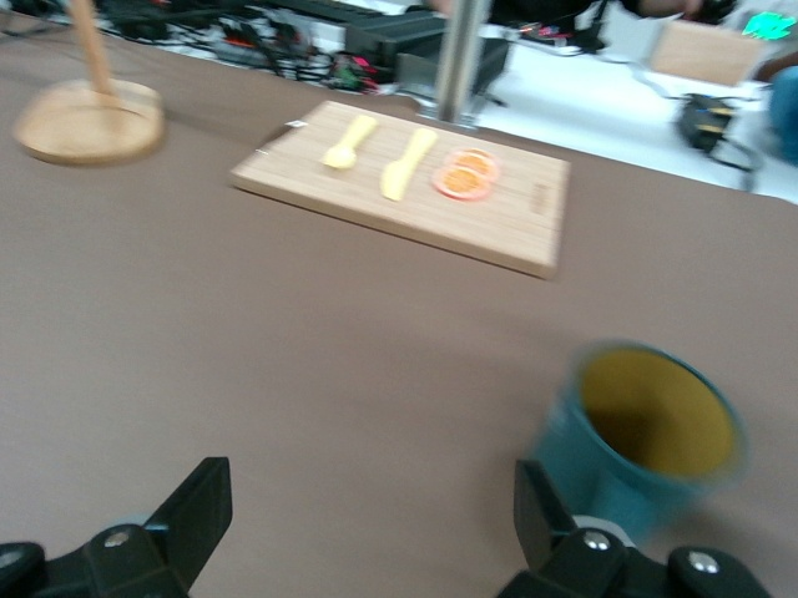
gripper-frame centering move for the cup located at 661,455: Right 14.7 cm; down 2.6 cm.
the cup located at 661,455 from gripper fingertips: 17.3 cm.
